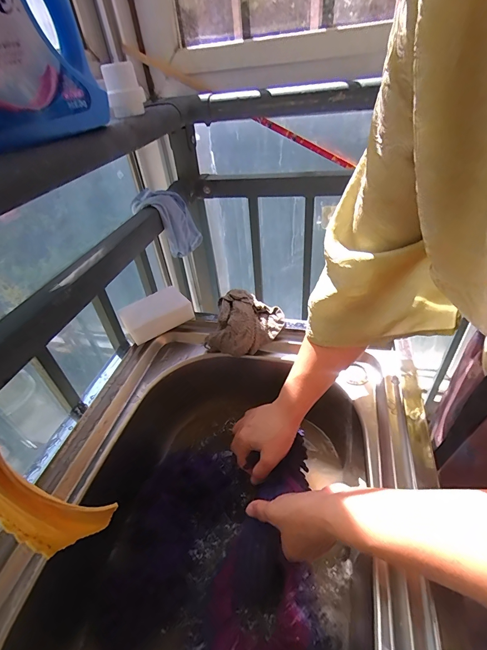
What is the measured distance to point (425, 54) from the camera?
0.173 metres

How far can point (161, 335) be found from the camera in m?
0.536

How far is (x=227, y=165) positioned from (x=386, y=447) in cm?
73.7

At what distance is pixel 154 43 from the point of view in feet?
2.153

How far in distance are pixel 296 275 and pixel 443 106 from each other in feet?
2.622

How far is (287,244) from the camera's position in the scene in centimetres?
92.4

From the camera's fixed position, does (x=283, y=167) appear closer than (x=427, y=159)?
No

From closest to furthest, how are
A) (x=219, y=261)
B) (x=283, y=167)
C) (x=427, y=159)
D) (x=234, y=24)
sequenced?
1. (x=427, y=159)
2. (x=234, y=24)
3. (x=283, y=167)
4. (x=219, y=261)

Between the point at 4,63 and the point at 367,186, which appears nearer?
the point at 367,186

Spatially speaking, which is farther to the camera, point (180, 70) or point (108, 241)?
point (180, 70)

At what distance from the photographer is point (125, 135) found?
469 millimetres

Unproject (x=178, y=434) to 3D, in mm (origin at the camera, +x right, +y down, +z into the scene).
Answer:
(-110, 186, 553)

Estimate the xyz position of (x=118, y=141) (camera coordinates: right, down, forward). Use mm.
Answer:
(-175, -257, 456)

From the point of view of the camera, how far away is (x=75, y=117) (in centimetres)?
38.4

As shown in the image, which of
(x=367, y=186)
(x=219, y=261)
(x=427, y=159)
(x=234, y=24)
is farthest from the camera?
(x=219, y=261)

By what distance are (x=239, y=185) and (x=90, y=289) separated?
1.407ft

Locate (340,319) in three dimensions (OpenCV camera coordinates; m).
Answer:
(0.104, -0.006, 0.350)

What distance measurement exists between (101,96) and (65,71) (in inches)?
1.96

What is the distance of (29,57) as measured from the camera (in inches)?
13.53

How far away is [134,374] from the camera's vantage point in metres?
0.493

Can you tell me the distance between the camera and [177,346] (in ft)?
1.765

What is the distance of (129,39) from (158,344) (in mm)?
603

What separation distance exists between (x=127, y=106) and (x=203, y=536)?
0.627 metres
